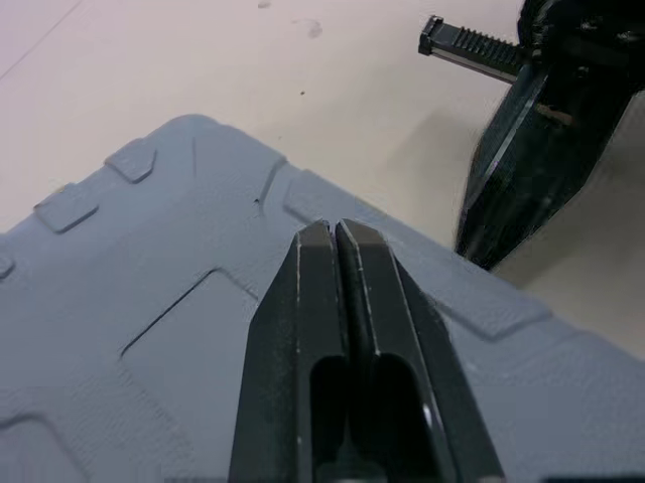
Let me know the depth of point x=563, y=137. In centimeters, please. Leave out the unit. 11.4
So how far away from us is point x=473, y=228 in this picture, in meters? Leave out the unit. 0.108
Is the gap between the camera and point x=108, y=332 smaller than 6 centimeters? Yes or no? no
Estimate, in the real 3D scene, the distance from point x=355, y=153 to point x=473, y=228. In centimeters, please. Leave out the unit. 7.1
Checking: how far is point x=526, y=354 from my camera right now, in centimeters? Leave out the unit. 8.5
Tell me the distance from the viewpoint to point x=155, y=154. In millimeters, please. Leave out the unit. 132
